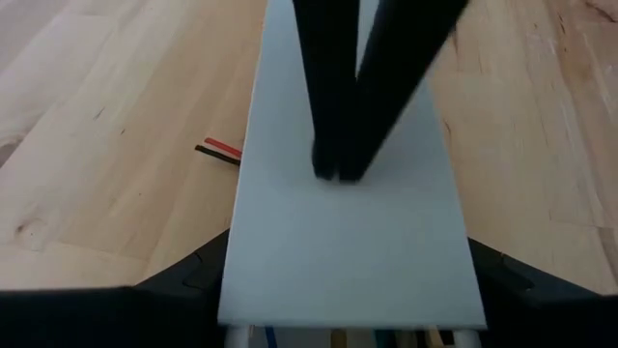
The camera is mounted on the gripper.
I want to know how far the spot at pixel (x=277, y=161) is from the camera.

8.1 centimeters

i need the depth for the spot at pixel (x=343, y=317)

6.3 centimeters

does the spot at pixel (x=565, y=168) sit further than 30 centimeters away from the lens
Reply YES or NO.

NO

